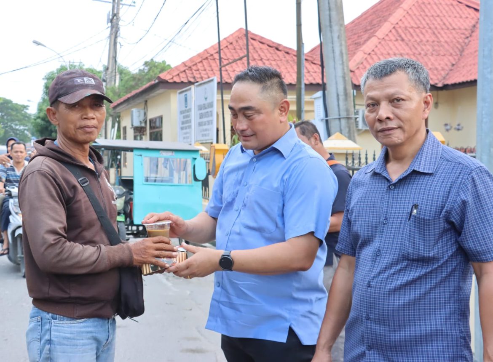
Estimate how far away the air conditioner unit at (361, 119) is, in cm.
790.2
